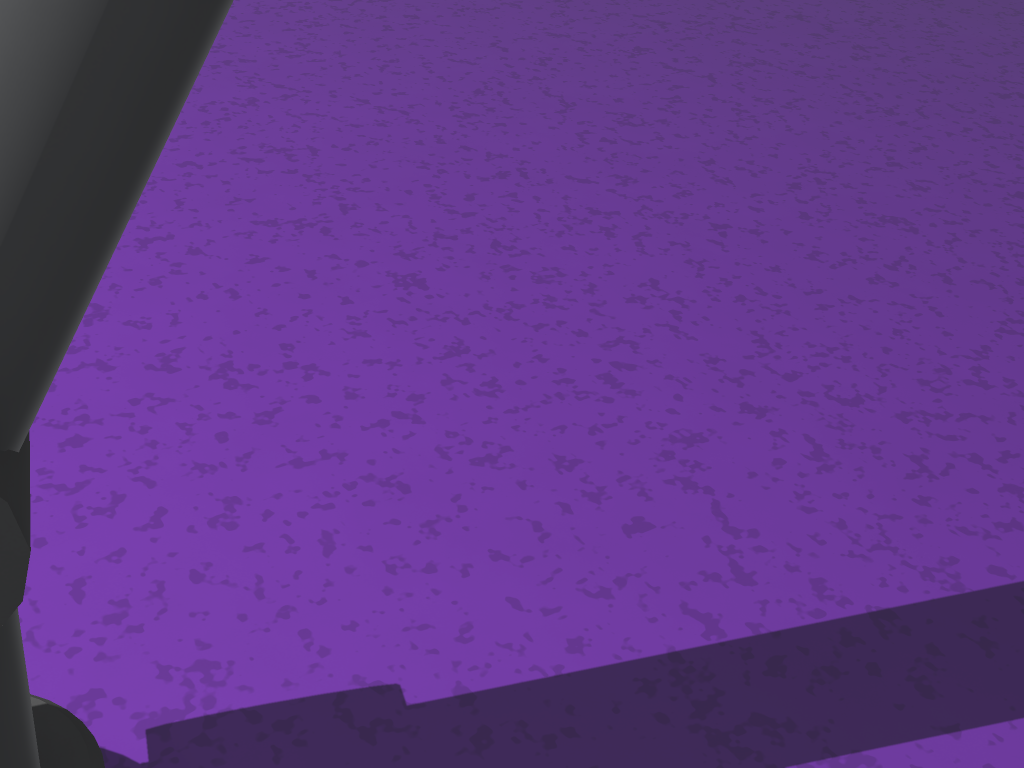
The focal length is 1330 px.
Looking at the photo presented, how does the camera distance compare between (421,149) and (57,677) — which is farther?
(421,149)

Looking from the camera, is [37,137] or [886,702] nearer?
[37,137]

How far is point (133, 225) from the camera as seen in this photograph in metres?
0.757

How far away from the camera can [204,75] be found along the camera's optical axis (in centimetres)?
97.3

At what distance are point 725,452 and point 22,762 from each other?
0.350m

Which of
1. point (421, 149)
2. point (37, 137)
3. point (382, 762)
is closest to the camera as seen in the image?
point (37, 137)

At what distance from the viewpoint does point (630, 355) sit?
0.682 meters

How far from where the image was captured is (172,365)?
2.082 feet

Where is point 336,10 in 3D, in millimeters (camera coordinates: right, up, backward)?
(-150, 320, -1136)

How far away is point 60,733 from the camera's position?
15.46 inches

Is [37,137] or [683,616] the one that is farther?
[683,616]

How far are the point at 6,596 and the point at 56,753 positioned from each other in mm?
105

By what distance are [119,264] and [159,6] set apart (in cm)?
48.4

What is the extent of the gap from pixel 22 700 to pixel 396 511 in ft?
0.714

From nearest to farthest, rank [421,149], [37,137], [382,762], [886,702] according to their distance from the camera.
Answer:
[37,137]
[382,762]
[886,702]
[421,149]

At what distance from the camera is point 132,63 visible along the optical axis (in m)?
0.258

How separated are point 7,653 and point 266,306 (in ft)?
1.207

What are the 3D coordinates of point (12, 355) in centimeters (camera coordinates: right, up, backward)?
(-10.7, 0.6, -28.4)

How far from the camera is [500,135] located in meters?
0.924

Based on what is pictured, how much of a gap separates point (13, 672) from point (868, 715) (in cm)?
29.3

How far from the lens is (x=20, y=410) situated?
0.298 meters

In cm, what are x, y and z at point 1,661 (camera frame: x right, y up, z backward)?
(-13.0, -7.1, -33.8)

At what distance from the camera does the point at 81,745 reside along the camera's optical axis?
0.390 metres
